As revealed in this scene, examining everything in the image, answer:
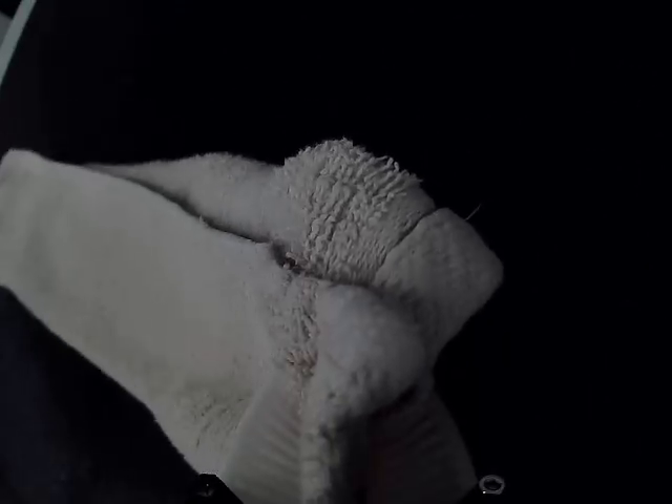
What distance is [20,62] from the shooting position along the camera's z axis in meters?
0.51

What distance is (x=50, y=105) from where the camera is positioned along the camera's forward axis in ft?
1.32

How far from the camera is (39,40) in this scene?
0.48m

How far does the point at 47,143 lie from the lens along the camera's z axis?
387 mm

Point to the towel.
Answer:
[159,273]

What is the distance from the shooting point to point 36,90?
44.3 cm

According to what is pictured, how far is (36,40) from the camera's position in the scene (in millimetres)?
494

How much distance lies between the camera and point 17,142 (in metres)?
0.44
